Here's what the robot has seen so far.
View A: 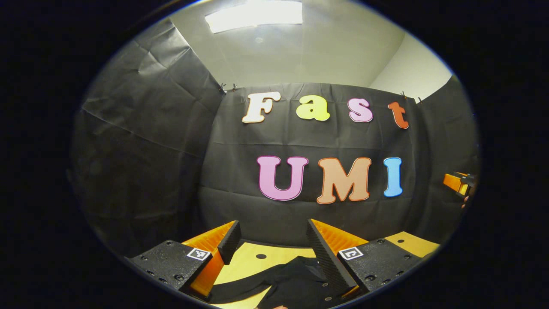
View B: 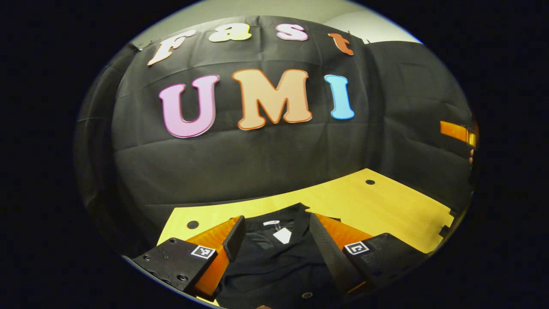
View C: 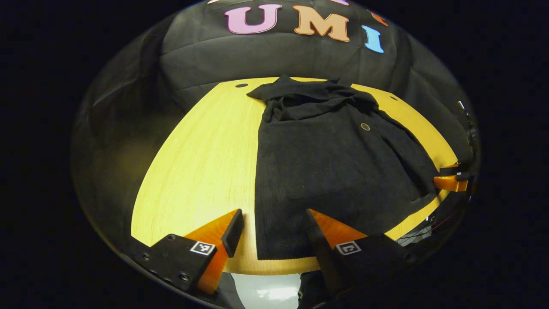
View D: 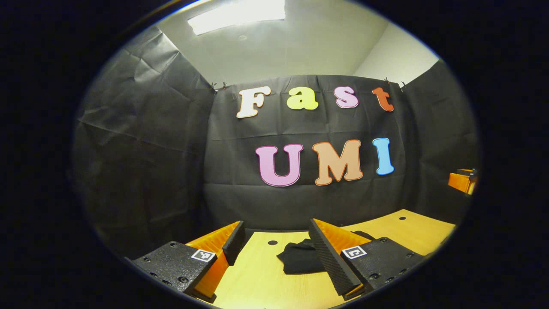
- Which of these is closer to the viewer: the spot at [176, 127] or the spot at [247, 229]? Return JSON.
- {"result": "spot at [176, 127]"}
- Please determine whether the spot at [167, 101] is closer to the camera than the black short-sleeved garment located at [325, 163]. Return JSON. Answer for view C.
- {"result": false}
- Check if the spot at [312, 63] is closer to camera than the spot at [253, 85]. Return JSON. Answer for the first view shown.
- {"result": false}
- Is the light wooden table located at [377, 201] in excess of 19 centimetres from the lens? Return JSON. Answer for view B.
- {"result": true}
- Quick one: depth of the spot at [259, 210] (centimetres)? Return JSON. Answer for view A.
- {"result_cm": 72}
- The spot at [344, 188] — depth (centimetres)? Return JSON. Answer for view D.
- {"result_cm": 73}
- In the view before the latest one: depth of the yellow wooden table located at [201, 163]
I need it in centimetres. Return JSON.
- {"result_cm": 20}
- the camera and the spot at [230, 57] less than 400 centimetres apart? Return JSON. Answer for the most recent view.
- {"result": true}
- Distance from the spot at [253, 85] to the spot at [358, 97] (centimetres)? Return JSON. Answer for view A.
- {"result_cm": 90}
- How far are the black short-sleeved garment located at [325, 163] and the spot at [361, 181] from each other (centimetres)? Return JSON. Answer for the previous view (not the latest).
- {"result_cm": 6}
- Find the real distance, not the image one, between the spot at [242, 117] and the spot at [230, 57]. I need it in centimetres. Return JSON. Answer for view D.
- {"result_cm": 151}
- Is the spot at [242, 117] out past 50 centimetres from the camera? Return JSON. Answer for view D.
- {"result": true}
